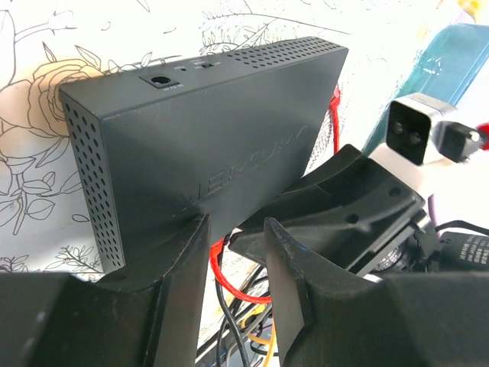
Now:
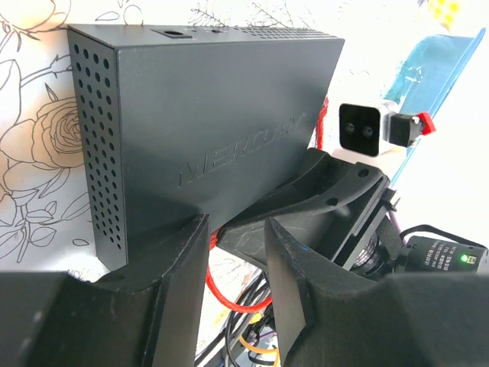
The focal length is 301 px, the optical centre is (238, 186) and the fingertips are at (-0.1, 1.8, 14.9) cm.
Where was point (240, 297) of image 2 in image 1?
[244, 286]
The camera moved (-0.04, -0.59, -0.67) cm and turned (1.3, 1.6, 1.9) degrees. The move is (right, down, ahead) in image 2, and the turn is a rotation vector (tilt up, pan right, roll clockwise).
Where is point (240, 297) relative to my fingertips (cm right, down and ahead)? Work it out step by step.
Same point in image 1: (244, 286)
Lens distortion: small
With the camera's turn undone = (244, 286) rotated by (-1.3, -1.6, -1.9) degrees = (239, 293)
Parallax in y = 293 - 297 = -4 px, too small to triangulate
Estimated depth ≈ 38.0 cm
Right of the camera = (x - centre x) × depth / focal length = (240 - 238) × 38.0 / 301 = 0.3 cm
Down from the camera = (y - centre y) × depth / focal length = (297 - 186) × 38.0 / 301 = 14.0 cm
Offset = (right, down, depth) - fingertips = (0.3, 14.0, 38.0) - (-0.1, 1.8, 14.9) = (0.4, 12.2, 23.1) cm
Between the fingers? no
